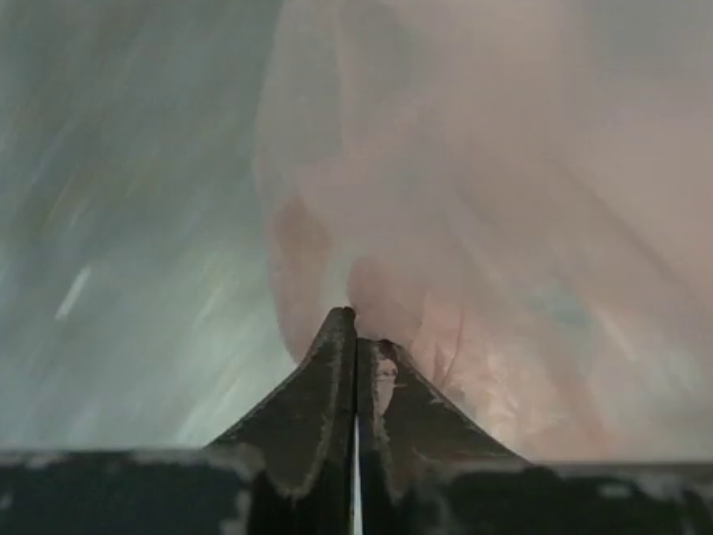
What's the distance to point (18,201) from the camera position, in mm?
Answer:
195 mm
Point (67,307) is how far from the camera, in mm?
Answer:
207 mm
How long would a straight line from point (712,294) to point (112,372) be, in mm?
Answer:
224 mm
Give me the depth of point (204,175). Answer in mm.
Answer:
219 mm
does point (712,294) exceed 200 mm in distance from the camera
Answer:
yes
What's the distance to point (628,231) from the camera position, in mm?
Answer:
264 mm
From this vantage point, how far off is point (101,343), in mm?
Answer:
214 mm
